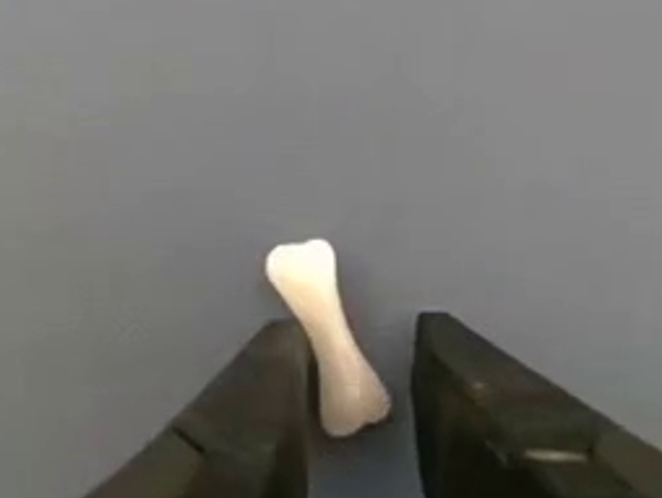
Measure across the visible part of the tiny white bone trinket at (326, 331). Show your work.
Actual size: about 2.6 cm
Edge pixels: (294, 243), (361, 426)
Apparent size = sqrt((361 - 294)^2 + (426 - 243)^2) = 195 px
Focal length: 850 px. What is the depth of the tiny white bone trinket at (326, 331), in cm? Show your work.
Distance from the camera = focal length * actual size / apparent size = 850 * 2.6 / 195 = 11.3 cm
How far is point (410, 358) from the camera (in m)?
0.11
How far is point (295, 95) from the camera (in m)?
0.12
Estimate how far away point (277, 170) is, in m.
0.12
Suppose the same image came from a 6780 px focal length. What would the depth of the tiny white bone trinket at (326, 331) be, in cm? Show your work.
Distance from the camera = focal length * actual size / apparent size = 6780 * 2.6 / 195 = 90.4 cm
